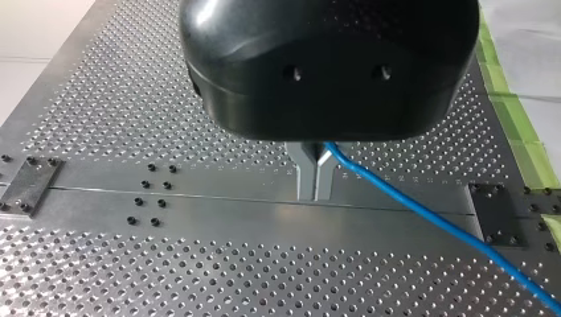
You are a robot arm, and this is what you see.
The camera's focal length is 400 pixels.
Prompt: Of the two, the surface at (228, 284) and the surface at (129, 114), which one is farther back?
Response: the surface at (129, 114)

Prompt: Relative to the camera, is the surface at (188, 110) nearer than the surface at (20, 173)?
Response: nope

Prompt: By what amount is the surface at (515, 106) deeper than the surface at (89, 278) (cm)? Write numbers in words.
Response: twenty-two centimetres

